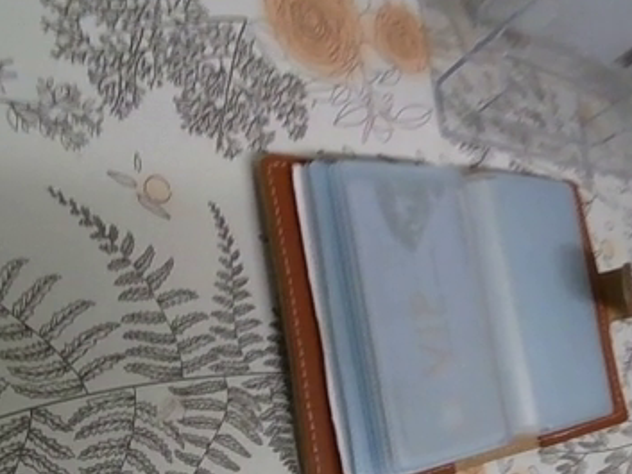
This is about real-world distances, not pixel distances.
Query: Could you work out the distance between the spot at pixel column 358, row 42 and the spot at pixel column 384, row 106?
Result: Approximately 1.0 inches
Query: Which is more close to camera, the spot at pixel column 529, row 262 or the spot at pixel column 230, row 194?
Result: The spot at pixel column 230, row 194
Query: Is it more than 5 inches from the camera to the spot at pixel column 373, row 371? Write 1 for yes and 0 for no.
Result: 1
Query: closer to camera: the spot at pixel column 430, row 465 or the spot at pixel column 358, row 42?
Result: The spot at pixel column 430, row 465
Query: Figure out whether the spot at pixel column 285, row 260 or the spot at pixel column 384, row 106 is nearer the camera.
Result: The spot at pixel column 285, row 260
